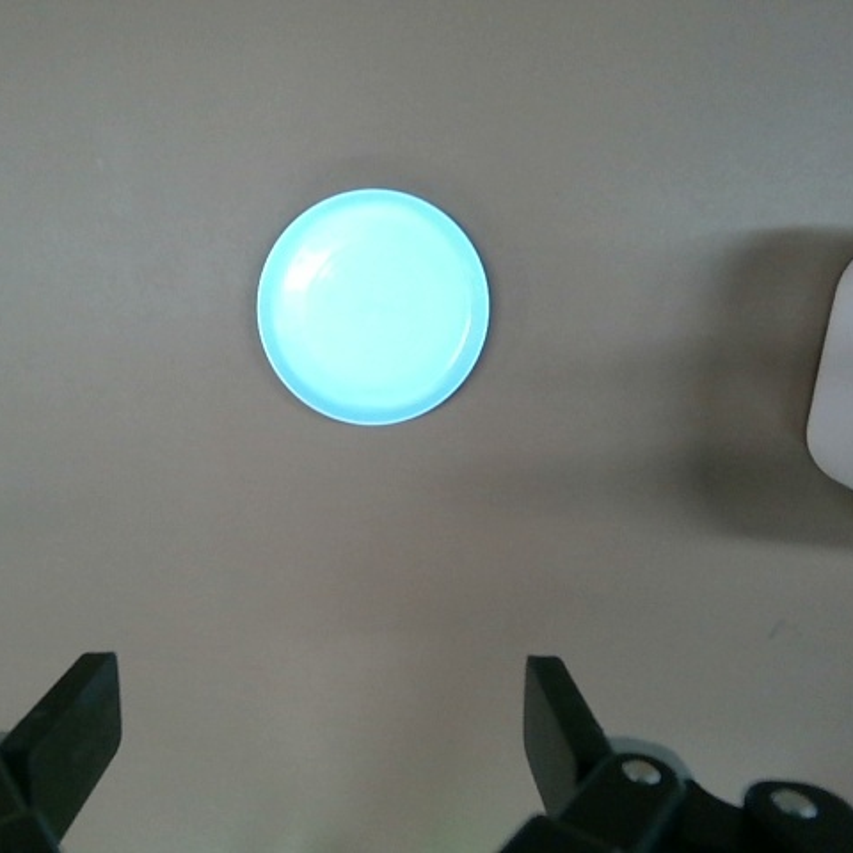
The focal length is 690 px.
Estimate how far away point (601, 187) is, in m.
0.54
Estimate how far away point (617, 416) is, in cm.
57.2
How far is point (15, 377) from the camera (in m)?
0.60
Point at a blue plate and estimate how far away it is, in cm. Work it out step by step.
Location: (372, 301)
Edges: (373, 189), (373, 423)
Apparent span = 423 - 189 = 234 px
Physical span ≈ 18.5 cm
Distance from the camera = focal length · physical span / apparent span = 690 · 18.5 / 234 = 54.6 cm
